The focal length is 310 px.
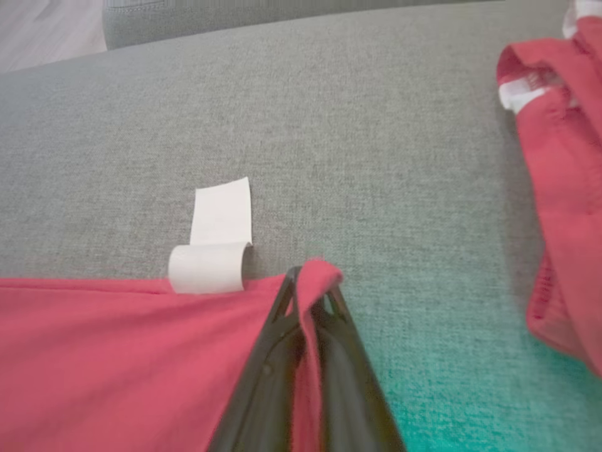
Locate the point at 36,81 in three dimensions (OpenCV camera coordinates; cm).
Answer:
(-21.1, -11.5, 24.9)

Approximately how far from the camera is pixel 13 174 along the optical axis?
175mm

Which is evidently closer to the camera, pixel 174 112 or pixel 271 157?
pixel 271 157

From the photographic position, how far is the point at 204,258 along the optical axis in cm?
11.2

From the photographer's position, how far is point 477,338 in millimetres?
95

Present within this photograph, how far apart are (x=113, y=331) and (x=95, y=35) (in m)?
1.44

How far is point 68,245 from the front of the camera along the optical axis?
0.455ft

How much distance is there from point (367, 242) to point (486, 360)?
5.5cm

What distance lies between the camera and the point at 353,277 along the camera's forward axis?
111 mm

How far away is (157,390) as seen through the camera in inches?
3.80

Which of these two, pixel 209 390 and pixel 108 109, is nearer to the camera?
pixel 209 390

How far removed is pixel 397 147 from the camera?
14.1 centimetres

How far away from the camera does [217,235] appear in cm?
12.8

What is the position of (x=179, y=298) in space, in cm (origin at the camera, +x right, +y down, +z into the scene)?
(-4.5, 2.7, 11.3)

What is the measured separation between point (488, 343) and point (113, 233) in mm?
154

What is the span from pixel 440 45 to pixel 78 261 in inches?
8.70

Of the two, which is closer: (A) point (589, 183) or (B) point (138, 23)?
(A) point (589, 183)
